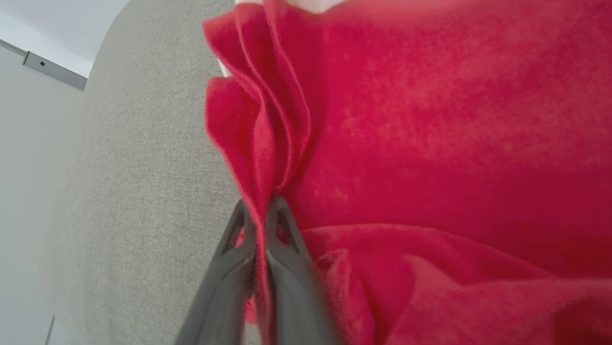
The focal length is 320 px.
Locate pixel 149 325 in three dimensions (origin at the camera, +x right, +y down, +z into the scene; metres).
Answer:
(-0.110, 0.107, 0.208)

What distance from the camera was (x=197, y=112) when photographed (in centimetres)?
23.1

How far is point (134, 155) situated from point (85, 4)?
2.058 ft

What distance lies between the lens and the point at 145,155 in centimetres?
26.4

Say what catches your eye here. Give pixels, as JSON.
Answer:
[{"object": "garment", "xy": [475, 132]}]

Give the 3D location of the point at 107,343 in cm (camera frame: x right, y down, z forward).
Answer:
(-16.4, 14.2, 24.0)

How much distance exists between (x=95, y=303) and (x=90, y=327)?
2.3 cm

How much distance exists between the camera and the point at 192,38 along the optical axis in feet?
0.897

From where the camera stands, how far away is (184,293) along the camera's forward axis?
18.9 cm

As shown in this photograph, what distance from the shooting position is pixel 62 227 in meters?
0.355

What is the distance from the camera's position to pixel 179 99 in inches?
9.98

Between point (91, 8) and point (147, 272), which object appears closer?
point (147, 272)

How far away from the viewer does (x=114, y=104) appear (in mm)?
348

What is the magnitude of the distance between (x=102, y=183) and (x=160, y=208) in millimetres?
124

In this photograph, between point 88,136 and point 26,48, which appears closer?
point 88,136

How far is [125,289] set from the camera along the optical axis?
0.235 metres

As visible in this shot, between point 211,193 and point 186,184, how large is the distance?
0.030 metres

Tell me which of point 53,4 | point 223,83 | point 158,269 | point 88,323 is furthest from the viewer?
point 53,4
